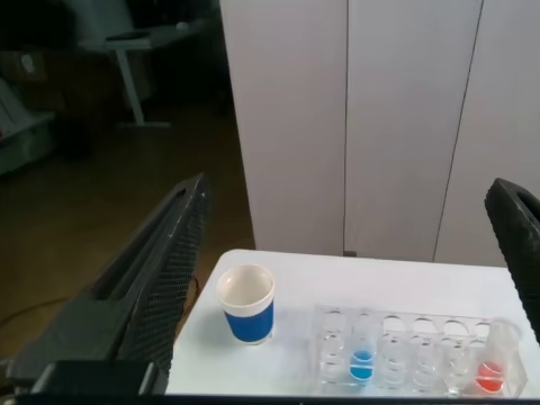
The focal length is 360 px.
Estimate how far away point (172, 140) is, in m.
3.121
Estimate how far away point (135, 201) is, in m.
2.333
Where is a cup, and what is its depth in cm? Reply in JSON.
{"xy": [246, 282], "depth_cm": 50.4}
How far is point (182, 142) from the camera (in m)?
3.065
